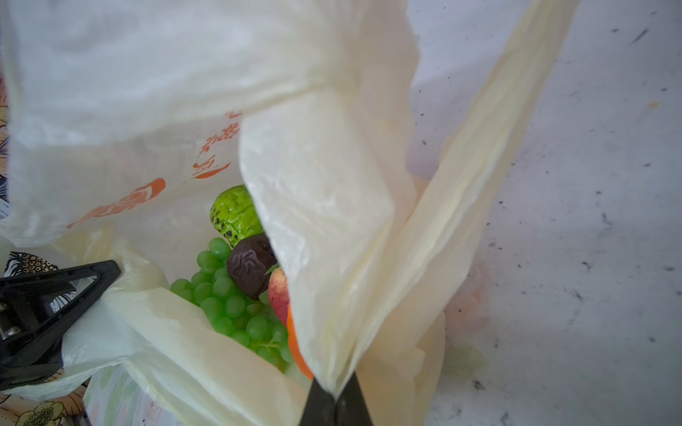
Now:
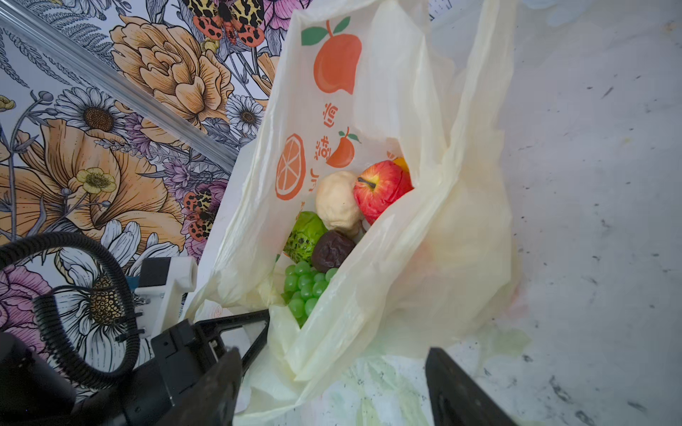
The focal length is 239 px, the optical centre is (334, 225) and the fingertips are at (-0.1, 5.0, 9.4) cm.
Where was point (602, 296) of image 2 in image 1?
[587, 316]
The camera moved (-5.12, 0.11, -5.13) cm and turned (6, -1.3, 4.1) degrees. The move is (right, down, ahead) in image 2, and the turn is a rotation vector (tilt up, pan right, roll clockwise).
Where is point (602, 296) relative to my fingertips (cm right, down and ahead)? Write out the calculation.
In image 1: (587, 316)
Lens distortion: small
Corrected for the turn = (587, 316) rotated by (-6, 1.3, -4.1) degrees = (618, 328)
Disparity in y = 328 - 296 = 32 px
Pixels from centre = 328 - 225 = 103 px
Depth = (focal length × move down - pixels from centre × move ahead) / disparity = (239 × 0.11 - 103 × (-5.13)) / 32 = (26.29 - (-528.39)) / 32 = 554.68 / 32 = 17.3 cm
Right of the camera ≈ 19.6 cm
Down from the camera ≈ 4.8 cm
Offset = (right, down, depth) - fingertips = (19.6, 4.8, 17.3) - (-0.1, 5.0, 9.4) = (19.7, -0.2, 7.9) cm
Between the fingers? no
